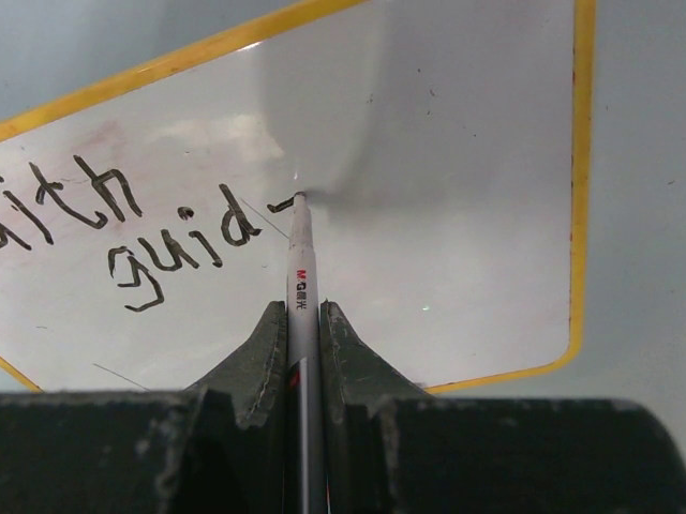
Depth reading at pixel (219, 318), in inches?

8.5 in.

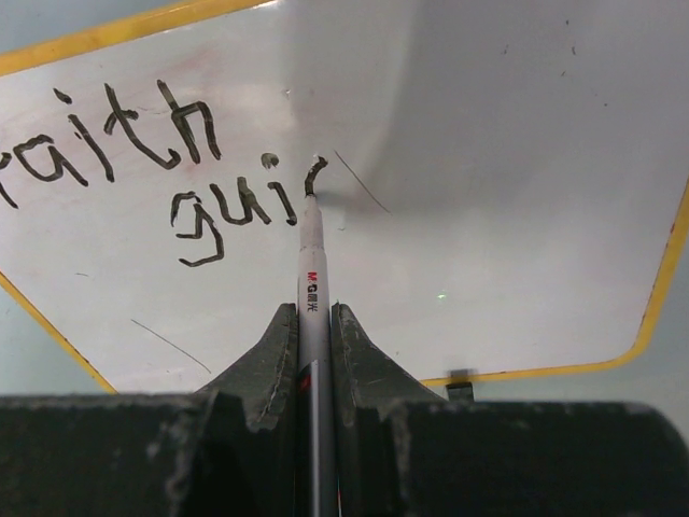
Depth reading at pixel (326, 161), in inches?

6.5 in.

